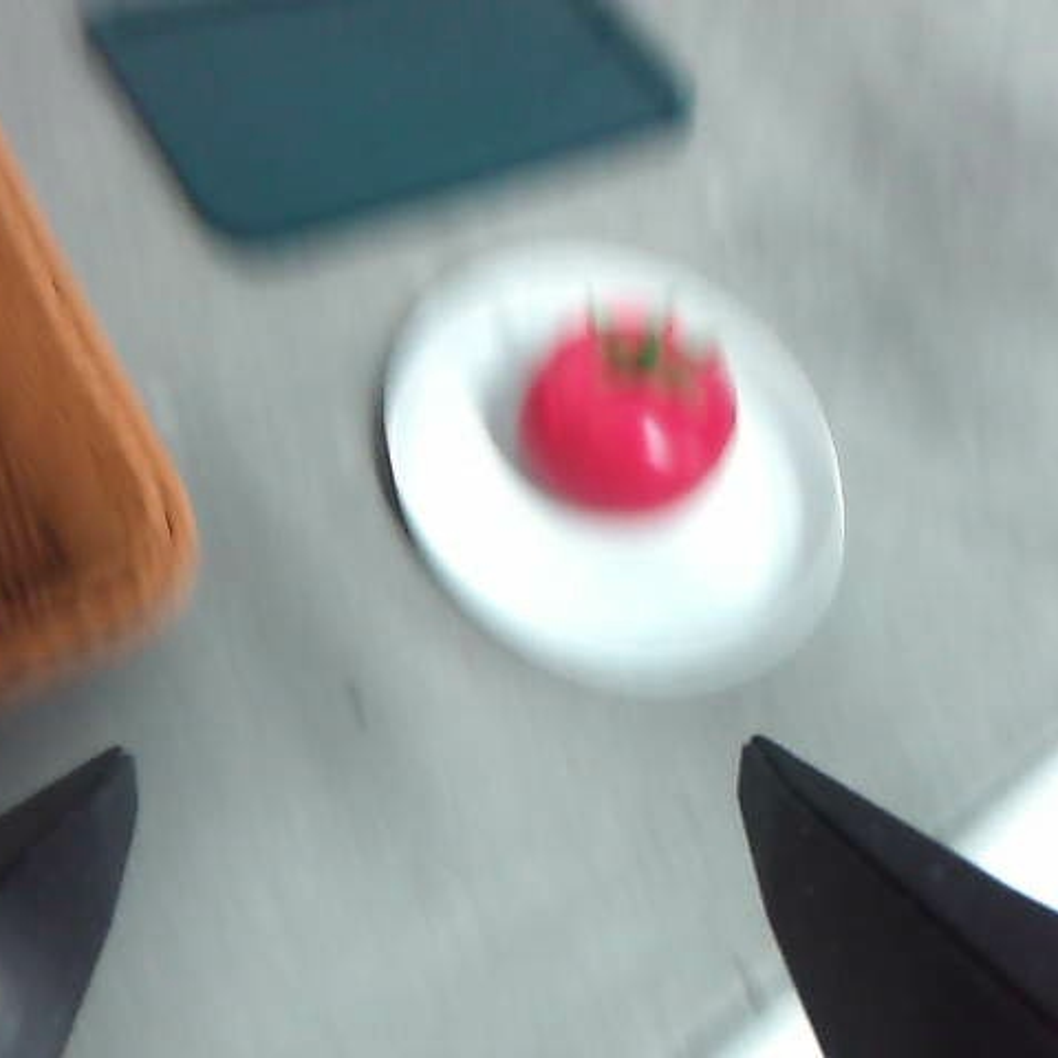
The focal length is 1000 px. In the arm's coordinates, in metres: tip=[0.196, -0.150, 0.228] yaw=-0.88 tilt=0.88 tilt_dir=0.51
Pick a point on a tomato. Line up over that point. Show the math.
Tomato: at (627, 413)
Spot straight below the gripper: (307, 961)
Offset right in the picture ≈ 0.099 m
Offset up in the picture ≈ 0.174 m
Picture right, in the arm's axes = (cos(yaw), sin(yaw)) = (cos(-0.88), sin(-0.88)) = (0.637, -0.771)
Picture up, in the arm's axes = (-sin(yaw), cos(yaw)) = (0.771, 0.637)
Move = offset right · picture right + offset up · picture up = 0.099 · (0.637, -0.771) + 0.174 · (0.771, 0.637) = (0.197, 0.035) m
Target = tip + move = (0.196, -0.150) + (0.197, 0.035) = (0.393, -0.115) m
Length of the move = √(0.197² + 0.035²) = 0.200 m
Already lined up (within 0.02 m)? 0.200 ≥ 0.02, so no
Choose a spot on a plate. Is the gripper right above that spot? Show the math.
Plate: at (691, 607)
Spot straight below the gripper: (307, 961)
Offset right in the picture ≈ 0.139 m
Offset up in the picture ≈ 0.125 m
Picture right, in the arm's axes = (cos(yaw), sin(yaw)) = (cos(-0.88), sin(-0.88)) = (0.637, -0.771)
Picture up, in the arm's axes = (-sin(yaw), cos(yaw)) = (0.771, 0.637)
Move = offset right · picture right + offset up · picture up = 0.139 · (0.637, -0.771) + 0.125 · (0.771, 0.637) = (0.185, -0.028) m
Target = tip + move = (0.196, -0.150) + (0.185, -0.028) = (0.381, -0.178) m
Length of the move = √(0.185² + (-0.028)²) = 0.187 m
Lined up (within 0.02 m)? 0.187 ≥ 0.02, so no
